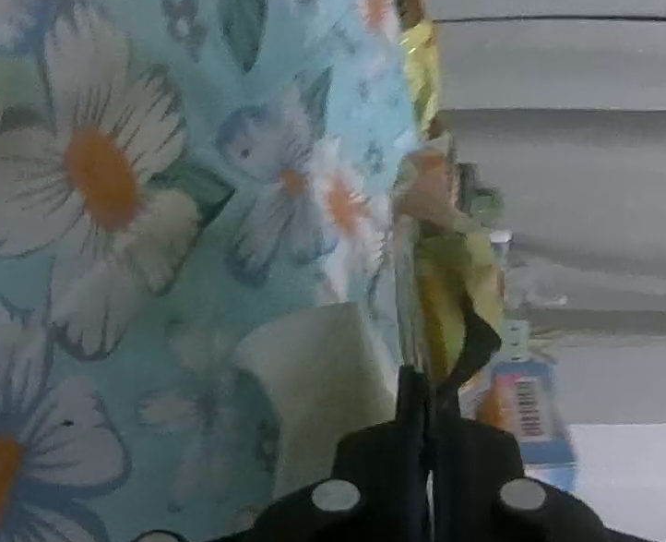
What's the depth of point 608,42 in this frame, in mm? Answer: 946 mm
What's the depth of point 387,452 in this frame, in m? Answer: 0.095 m
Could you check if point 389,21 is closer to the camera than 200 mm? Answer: nope
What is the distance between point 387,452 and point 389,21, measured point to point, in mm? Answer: 361 mm
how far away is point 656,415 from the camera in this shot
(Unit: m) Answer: 1.487 m
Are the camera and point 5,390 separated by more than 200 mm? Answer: nope
